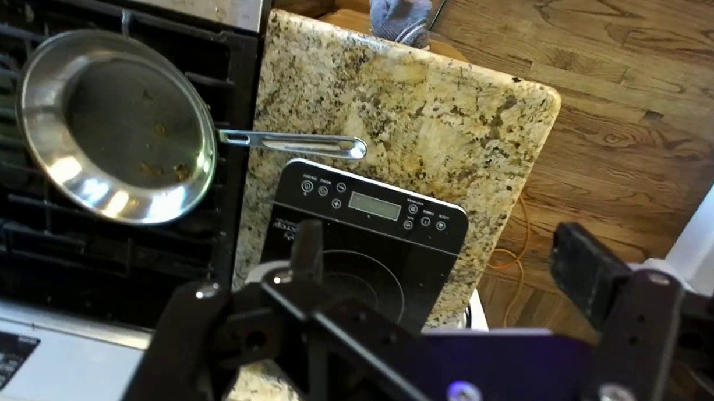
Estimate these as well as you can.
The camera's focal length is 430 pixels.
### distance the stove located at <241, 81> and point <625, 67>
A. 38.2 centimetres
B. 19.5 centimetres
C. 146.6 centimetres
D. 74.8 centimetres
C.

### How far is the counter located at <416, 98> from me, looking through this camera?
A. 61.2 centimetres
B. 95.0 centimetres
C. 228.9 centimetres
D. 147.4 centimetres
A.

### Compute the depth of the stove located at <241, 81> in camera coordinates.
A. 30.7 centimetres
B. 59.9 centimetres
B.

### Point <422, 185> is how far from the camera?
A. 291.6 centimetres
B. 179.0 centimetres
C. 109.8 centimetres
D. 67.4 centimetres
D.

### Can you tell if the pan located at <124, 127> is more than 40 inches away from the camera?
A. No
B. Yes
A.

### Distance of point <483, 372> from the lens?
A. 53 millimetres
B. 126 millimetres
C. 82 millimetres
C.

